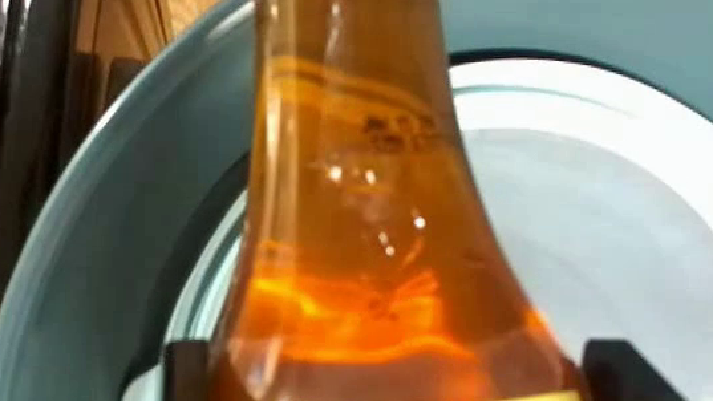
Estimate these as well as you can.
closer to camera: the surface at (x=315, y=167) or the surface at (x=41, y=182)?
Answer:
The nearer one is the surface at (x=315, y=167).
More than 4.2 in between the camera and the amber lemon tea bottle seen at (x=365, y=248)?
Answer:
yes
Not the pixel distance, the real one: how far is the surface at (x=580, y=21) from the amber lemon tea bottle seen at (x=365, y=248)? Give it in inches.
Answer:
roughly 6.4 in
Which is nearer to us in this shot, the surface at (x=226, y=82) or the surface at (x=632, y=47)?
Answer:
The surface at (x=226, y=82), it seems.
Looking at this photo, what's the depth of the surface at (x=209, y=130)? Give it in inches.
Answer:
Around 10.4 in.
